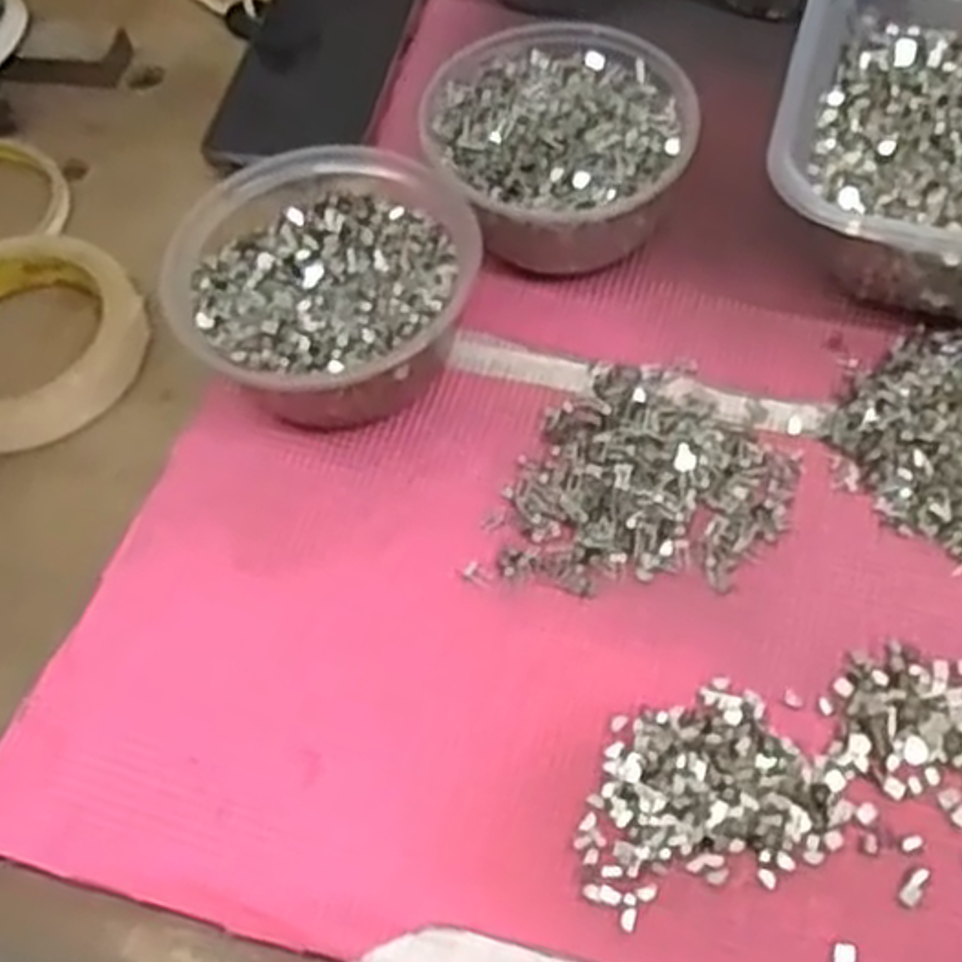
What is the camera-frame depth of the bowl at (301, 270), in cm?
51.1
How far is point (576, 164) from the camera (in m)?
0.527
